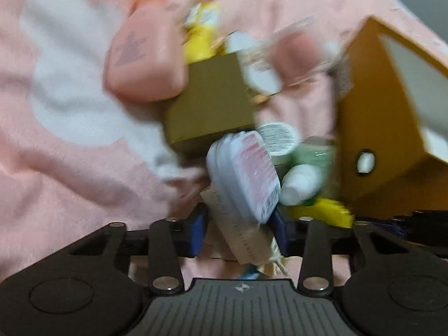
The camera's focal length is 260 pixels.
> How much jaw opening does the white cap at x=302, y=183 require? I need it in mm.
22 mm
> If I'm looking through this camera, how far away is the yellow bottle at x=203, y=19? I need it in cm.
21 cm
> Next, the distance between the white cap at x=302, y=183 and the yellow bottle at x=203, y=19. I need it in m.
0.17 m
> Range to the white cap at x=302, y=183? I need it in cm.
15 cm
